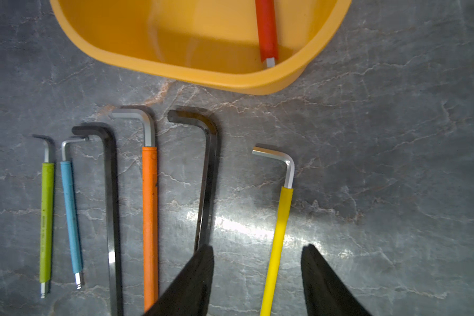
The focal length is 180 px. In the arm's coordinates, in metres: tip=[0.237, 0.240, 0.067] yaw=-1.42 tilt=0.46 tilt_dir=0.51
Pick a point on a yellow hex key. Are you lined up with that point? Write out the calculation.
Yellow hex key: at (277, 233)
Where the gripper would land: (266, 217)
Gap right in the picture ~ 0.010 m
Gap up in the picture ~ -0.010 m
Picture right, in the arm's axes = (cos(yaw), sin(yaw)) = (cos(-1.42), sin(-1.42)) = (0.150, -0.989)
Picture up, in the arm's axes = (-sin(yaw), cos(yaw)) = (0.989, 0.150)
Move = gap right * picture right + gap up * picture up = 0.010 * (0.150, -0.989) + (-0.010) * (0.989, 0.150) = (-0.008, -0.011) m
Goal = tip + move = (0.237, 0.240) + (-0.008, -0.011) = (0.229, 0.229) m
Distance to move = sqrt((-0.008)**2 + (-0.011)**2) = 0.014 m
Lined up (within 0.02 m)? 0.014 < 0.02, so yes
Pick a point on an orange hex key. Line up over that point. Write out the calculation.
Orange hex key: at (150, 207)
Where the gripper would land: (266, 217)
Gap right in the picture ~ -0.103 m
Gap up in the picture ~ 0.005 m
Picture right, in the arm's axes = (cos(yaw), sin(yaw)) = (cos(-1.42), sin(-1.42)) = (0.150, -0.989)
Picture up, in the arm's axes = (-sin(yaw), cos(yaw)) = (0.989, 0.150)
Move = gap right * picture right + gap up * picture up = -0.103 * (0.150, -0.989) + 0.005 * (0.989, 0.150) = (-0.011, 0.103) m
Goal = tip + move = (0.237, 0.240) + (-0.011, 0.103) = (0.226, 0.343) m
Distance to move = sqrt((-0.011)**2 + 0.103**2) = 0.104 m
Lined up to begin with (within 0.02 m)? 0.104 >= 0.02, so no
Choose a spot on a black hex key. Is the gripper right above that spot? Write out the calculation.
Black hex key: at (209, 179)
Where the gripper would land: (266, 217)
Gap right in the picture ~ -0.047 m
Gap up in the picture ~ 0.030 m
Picture right, in the arm's axes = (cos(yaw), sin(yaw)) = (cos(-1.42), sin(-1.42)) = (0.150, -0.989)
Picture up, in the arm's axes = (-sin(yaw), cos(yaw)) = (0.989, 0.150)
Move = gap right * picture right + gap up * picture up = -0.047 * (0.150, -0.989) + 0.030 * (0.989, 0.150) = (0.023, 0.051) m
Goal = tip + move = (0.237, 0.240) + (0.023, 0.051) = (0.260, 0.291) m
Distance to move = sqrt(0.023**2 + 0.051**2) = 0.056 m
Lined up (within 0.02 m)? 0.056 >= 0.02, so no
